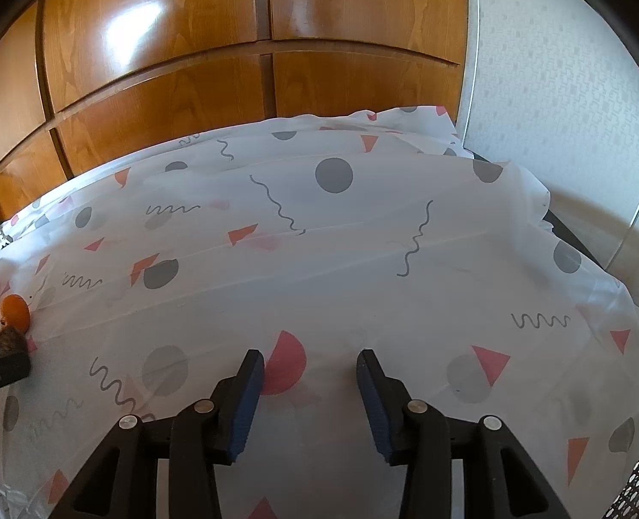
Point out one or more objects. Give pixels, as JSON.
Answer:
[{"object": "brown fruit", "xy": [12, 340]}]

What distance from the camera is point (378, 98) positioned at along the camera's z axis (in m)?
0.397

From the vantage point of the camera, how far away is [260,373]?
0.104 meters

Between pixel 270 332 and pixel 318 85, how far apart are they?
396 mm

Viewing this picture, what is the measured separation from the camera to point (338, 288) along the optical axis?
0.157 meters

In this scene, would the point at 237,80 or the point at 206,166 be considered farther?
the point at 237,80

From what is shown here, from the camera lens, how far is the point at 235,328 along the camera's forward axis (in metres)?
0.136

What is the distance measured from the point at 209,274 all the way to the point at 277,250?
0.050 meters

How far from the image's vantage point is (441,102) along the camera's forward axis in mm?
426

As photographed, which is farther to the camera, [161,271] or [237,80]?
[237,80]

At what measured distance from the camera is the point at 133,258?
18.1 centimetres

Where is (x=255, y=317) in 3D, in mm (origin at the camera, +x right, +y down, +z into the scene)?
(-36, 32, 142)

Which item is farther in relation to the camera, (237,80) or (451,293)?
(237,80)

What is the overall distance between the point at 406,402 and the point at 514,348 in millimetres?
103

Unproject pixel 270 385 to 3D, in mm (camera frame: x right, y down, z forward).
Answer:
(-23, 59, 112)

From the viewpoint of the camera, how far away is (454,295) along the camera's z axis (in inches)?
6.05

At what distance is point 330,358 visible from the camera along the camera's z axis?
123mm

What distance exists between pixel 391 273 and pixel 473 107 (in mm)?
497
